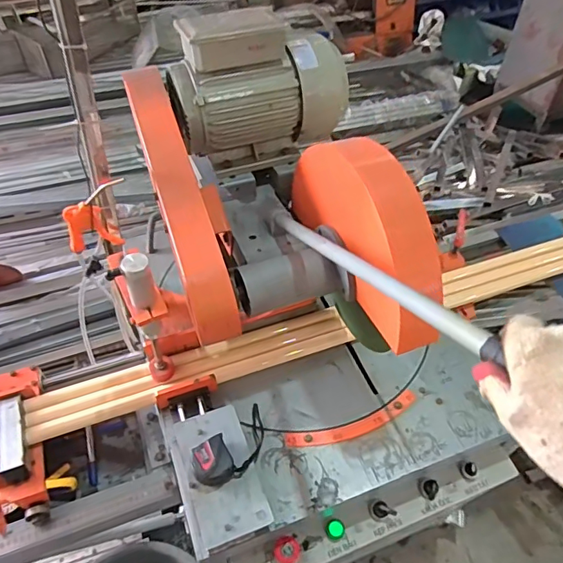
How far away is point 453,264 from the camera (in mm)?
1152

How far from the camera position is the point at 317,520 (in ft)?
2.727

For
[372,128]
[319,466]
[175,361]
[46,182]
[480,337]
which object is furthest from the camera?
[372,128]

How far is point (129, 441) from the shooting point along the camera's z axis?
938mm

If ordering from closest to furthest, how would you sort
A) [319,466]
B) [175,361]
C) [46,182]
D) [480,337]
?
[480,337] < [319,466] < [175,361] < [46,182]

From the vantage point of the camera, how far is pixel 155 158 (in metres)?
0.809

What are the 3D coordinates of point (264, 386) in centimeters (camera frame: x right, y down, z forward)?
(-3.2, 19.5, 90.2)

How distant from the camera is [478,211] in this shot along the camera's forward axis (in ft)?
6.348

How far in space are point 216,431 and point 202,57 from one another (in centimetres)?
62.9

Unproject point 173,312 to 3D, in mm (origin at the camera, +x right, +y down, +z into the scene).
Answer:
(-222, 64, 1000)

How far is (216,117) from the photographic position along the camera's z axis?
0.876 meters

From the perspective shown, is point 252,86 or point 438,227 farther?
point 438,227

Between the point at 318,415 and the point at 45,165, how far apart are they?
1.948 meters

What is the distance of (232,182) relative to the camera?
945 millimetres

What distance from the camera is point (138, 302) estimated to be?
2.314ft

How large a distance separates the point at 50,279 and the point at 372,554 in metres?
1.435

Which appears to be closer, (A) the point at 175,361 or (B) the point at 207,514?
(B) the point at 207,514

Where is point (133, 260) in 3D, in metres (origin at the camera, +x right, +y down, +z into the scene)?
(-0.201, -0.028, 0.662)

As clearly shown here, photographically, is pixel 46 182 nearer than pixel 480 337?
No

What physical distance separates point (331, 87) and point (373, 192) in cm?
37.4

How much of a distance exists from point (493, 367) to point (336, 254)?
0.290 m

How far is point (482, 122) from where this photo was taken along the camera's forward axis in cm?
262.8

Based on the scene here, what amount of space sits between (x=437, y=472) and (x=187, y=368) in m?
0.492
